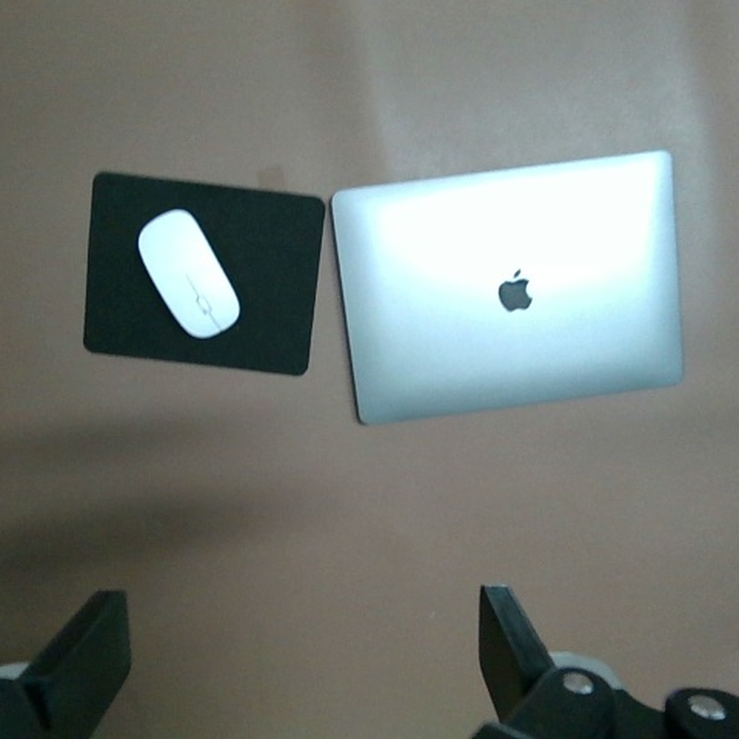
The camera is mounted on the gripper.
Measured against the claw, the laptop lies right.
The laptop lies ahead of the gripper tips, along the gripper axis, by 38.4cm.
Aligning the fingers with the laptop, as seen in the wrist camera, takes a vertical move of 10.8cm up.
